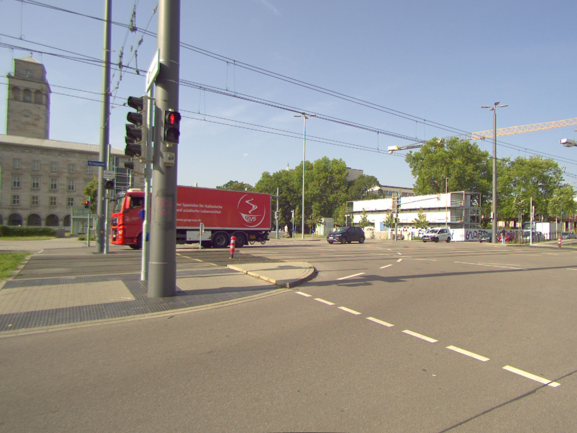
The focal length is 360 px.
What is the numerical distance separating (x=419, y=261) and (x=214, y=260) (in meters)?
7.23

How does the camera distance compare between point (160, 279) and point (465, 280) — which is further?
point (465, 280)

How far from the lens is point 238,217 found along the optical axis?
952 inches

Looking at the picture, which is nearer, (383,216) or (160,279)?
(160,279)

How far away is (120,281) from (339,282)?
470cm

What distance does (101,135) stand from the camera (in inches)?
696

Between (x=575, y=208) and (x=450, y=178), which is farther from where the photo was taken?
(x=450, y=178)

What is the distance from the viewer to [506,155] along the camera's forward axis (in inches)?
3039

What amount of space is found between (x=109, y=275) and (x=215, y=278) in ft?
7.85

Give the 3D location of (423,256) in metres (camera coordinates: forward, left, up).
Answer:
(15.20, -5.92, -1.65)

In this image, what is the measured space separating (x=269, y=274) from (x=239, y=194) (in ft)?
53.4

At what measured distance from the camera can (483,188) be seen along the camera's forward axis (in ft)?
246

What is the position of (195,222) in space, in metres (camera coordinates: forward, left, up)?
(22.29, 5.68, -0.35)

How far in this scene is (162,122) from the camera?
646cm

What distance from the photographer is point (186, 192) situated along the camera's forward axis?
2203 cm

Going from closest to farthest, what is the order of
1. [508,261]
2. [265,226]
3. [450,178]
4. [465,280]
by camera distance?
[465,280], [508,261], [265,226], [450,178]

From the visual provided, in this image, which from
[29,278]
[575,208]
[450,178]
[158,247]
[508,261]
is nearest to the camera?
[158,247]

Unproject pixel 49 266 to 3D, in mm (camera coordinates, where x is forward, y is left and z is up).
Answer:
(10015, 6454, -1302)

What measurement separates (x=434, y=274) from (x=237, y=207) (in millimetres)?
16498

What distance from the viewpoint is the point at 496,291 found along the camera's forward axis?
7.23m

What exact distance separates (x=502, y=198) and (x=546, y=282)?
79.6 meters

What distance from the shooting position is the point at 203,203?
22.7 metres

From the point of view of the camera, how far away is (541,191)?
7362cm
